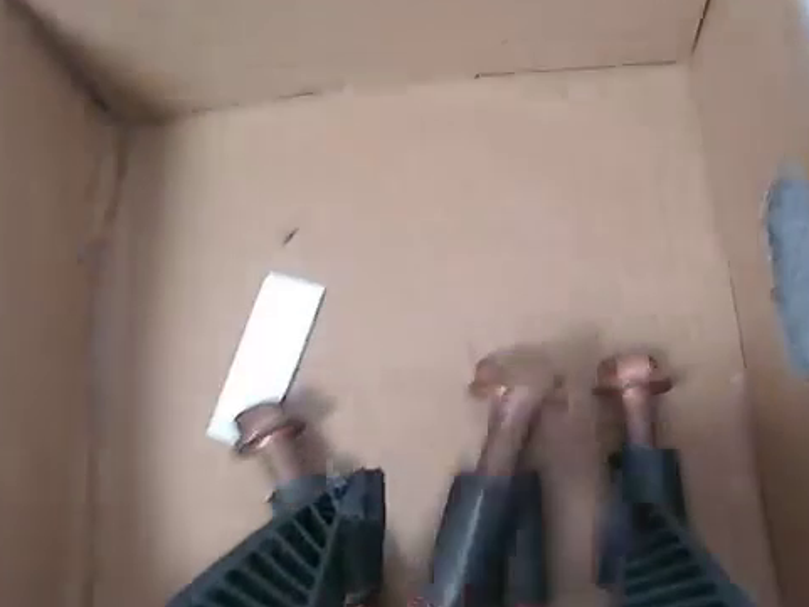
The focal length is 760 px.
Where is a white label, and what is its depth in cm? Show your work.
Location: (269, 357)
Opposite edges: (233, 448), (297, 278)
Size in pixels = √((297 - 233)² + (448 - 278)²) = 182 px
True size ≈ 5.1 cm
Distance = focal length × true size / size in pixels = 760 × 5.1 / 182 = 21.3 cm
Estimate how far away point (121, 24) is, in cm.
19.7
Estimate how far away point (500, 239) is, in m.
0.222
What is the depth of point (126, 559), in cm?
20.5
